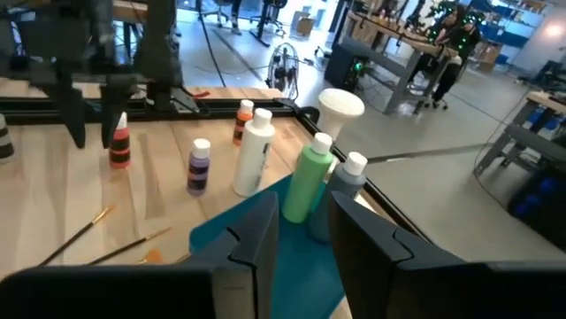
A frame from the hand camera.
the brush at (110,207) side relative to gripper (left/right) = Left.
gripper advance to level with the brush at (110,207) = 279 millimetres.
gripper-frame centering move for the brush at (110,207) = Left by 268 millimetres and down by 167 millimetres.
